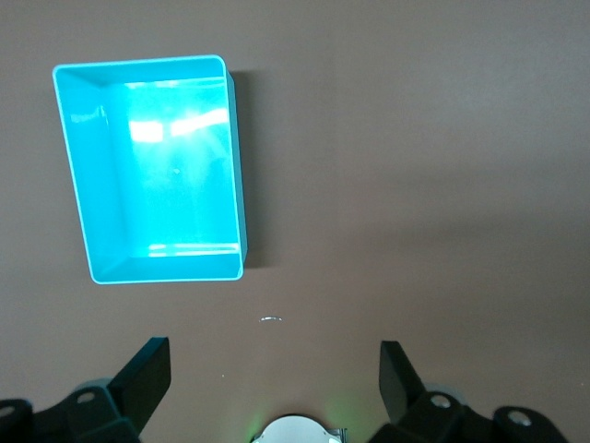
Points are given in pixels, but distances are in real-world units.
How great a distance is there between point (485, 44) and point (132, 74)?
0.544 metres

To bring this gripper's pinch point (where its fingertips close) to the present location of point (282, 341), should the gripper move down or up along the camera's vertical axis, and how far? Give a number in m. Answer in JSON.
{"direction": "down", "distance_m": 0.160}

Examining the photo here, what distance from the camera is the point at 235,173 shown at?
0.519m

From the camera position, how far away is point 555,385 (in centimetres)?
68.5

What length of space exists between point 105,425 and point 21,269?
2.435 ft

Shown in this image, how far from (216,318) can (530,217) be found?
23.27 inches

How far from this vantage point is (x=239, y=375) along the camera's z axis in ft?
2.300

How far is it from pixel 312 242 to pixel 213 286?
0.663 ft

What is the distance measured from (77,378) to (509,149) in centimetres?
91.3

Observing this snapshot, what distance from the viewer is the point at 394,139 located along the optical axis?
0.589m

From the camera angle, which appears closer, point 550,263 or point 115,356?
point 550,263

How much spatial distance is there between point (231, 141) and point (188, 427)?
0.598 meters

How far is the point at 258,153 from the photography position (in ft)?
1.970

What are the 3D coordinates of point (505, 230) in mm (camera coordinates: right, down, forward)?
(362, 8, 618)

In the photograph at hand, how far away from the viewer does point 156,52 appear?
1.867 ft

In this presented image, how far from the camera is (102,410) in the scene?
0.098 meters

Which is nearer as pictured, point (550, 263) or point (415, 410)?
point (415, 410)

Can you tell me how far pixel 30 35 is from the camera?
1.866 ft

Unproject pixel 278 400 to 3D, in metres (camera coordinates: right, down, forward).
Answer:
(-0.038, 0.349, 0.711)

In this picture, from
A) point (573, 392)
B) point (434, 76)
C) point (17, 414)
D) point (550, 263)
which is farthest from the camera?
point (573, 392)

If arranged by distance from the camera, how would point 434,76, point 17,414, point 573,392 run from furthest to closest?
point 573,392, point 434,76, point 17,414

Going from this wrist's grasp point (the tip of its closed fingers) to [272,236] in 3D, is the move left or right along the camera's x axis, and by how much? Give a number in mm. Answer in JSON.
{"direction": "left", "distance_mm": 35}

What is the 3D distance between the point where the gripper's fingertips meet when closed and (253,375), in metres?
0.589

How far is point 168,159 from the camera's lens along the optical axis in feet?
1.998

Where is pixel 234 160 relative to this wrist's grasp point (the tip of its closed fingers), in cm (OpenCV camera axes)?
(-8.1, -15.7, 35.3)

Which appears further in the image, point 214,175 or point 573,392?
point 573,392

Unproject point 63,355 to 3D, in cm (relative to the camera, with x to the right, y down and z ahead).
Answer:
(-46.5, 25.8, 70.2)
